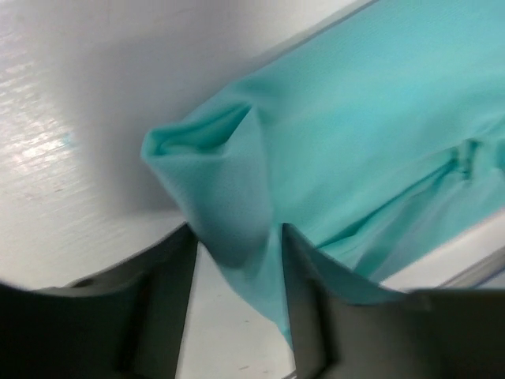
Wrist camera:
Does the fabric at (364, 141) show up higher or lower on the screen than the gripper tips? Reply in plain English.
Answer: The fabric at (364, 141) is higher in the picture.
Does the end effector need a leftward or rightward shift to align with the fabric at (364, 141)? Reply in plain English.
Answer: Should be right.
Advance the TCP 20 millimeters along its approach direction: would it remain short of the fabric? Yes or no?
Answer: Yes.
